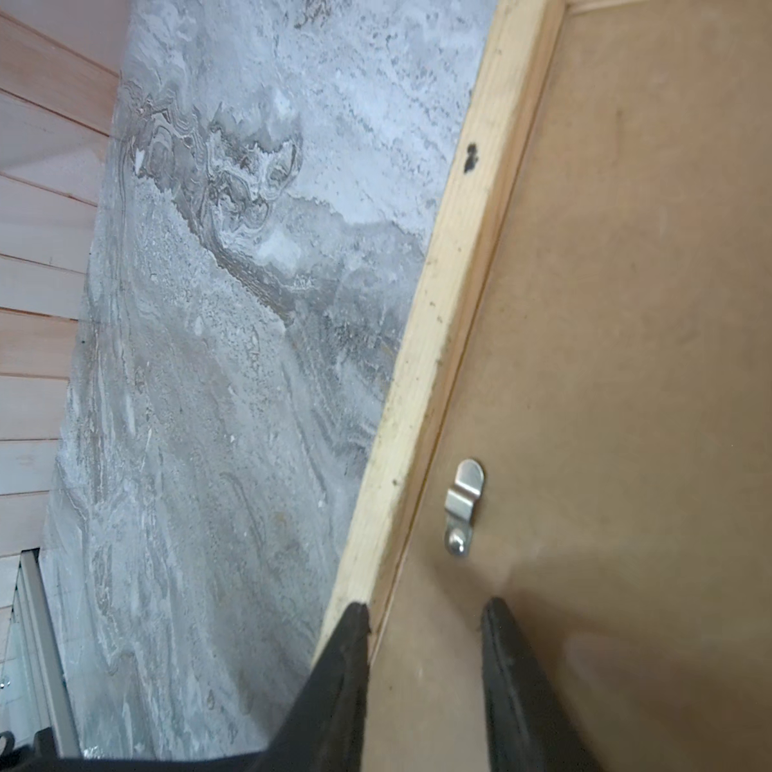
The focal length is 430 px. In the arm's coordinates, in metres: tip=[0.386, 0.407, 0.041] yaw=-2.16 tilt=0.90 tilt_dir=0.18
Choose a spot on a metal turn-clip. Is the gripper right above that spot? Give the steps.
Metal turn-clip: pixel (464, 504)
Where the gripper would land: (454, 607)
Error right in the picture: about 0.004 m
Error up in the picture: about 0.023 m
Picture right, in the arm's axes = (cos(yaw), sin(yaw)) = (cos(-2.16), sin(-2.16)) = (-0.556, -0.831)
Picture up, in the arm's axes = (-sin(yaw), cos(yaw)) = (0.831, -0.556)
Move = error right * picture right + error up * picture up = 0.004 * (-0.556, -0.831) + 0.023 * (0.831, -0.556) = (0.017, -0.016) m
Goal = tip + move = (0.386, 0.407) + (0.017, -0.016) = (0.403, 0.391) m
Distance to move = sqrt(0.017^2 + (-0.016)^2) = 0.023 m
Lined up (within 0.02 m)? 0.023 >= 0.02, so no
